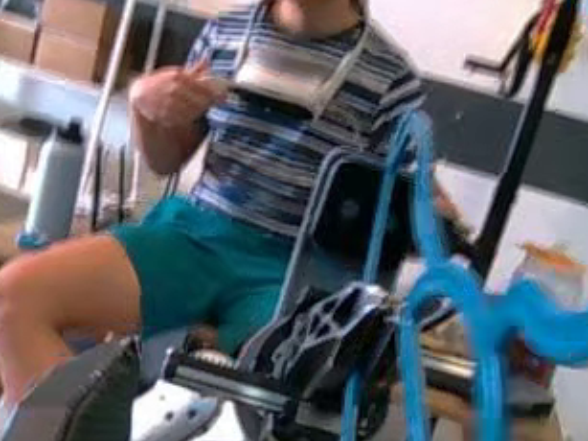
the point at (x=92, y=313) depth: 1.20 metres
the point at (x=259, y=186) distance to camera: 1.32 metres
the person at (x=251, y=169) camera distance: 1.32 metres
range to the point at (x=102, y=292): 1.21 metres
